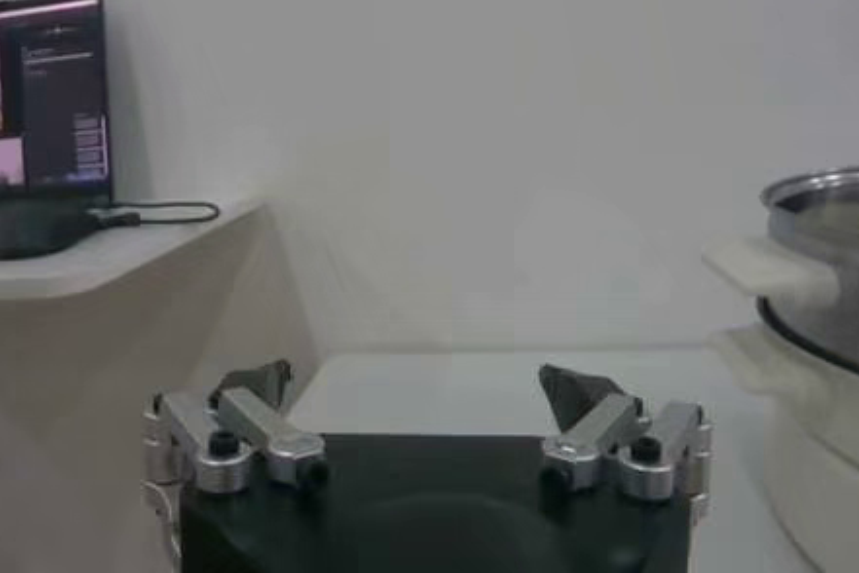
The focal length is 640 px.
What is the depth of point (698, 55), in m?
0.66
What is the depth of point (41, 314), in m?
0.88
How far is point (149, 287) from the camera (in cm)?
83.9
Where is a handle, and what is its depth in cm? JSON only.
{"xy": [776, 275], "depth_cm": 34.6}
